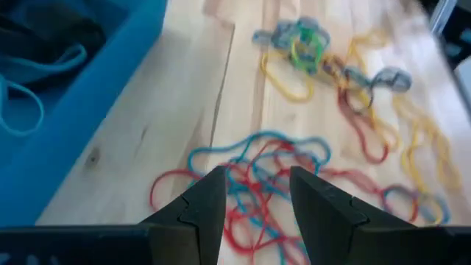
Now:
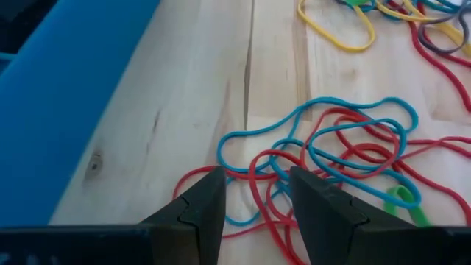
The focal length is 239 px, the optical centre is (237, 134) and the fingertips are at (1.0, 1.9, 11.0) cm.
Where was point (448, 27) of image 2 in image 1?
[362, 94]
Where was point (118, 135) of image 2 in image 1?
[114, 139]
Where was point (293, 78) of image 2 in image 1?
[250, 112]
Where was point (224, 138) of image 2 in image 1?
[194, 151]
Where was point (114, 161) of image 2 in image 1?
[109, 157]
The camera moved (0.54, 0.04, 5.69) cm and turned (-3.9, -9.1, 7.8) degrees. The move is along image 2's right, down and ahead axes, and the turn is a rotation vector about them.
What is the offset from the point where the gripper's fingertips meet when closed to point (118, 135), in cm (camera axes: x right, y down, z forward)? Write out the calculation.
In image 1: (114, 139)
Lens distortion: small
Without the rotation = (114, 139) rotated by (3.9, 9.1, -7.8) degrees = (159, 136)
Parallax in x = 159 - 118 = 41 px
Pixels from centre = 159 - 237 = -78 px
Depth = (focal length * move right - pixels from centre * move ahead) / parallax = (239 * 0.54 - (-78) * 5.69) / 41 = (129.06 - (-443.82)) / 41 = 572.88 / 41 = 14.0 cm
Right of the camera = (x - centre x) * depth / focal length = (118 - 237) * 14.0 / 239 = -7.0 cm
Down from the camera = (y - centre y) * depth / focal length = (135 - 134) * 14.0 / 239 = 0.1 cm
From the fingertips = (right, down, depth) - fingertips = (-7.0, 0.1, 14.0) - (1.0, 1.9, 11.0) = (-8.0, -1.8, 3.0) cm
Between the fingers? no
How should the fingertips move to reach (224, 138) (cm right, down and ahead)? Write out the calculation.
In image 1: (194, 151)
Lens distortion: small
Without the rotation = (194, 151) rotated by (3.9, 9.1, -7.8) degrees = (234, 138)
Parallax in x = 234 - 224 = 10 px
Pixels from centre = 234 - 237 = -3 px
Depth = (focal length * move right - pixels from centre * move ahead) / parallax = (239 * 0.54 - (-3) * 5.69) / 10 = (129.06 - (-17.07)) / 10 = 146.13 / 10 = 14.6 cm
Right of the camera = (x - centre x) * depth / focal length = (224 - 237) * 14.6 / 239 = -0.8 cm
Down from the camera = (y - centre y) * depth / focal length = (138 - 134) * 14.6 / 239 = 0.2 cm
From the fingertips = (right, down, depth) - fingertips = (-0.8, 0.2, 14.6) - (1.0, 1.9, 11.0) = (-1.8, -1.7, 3.6) cm
Between the fingers? no
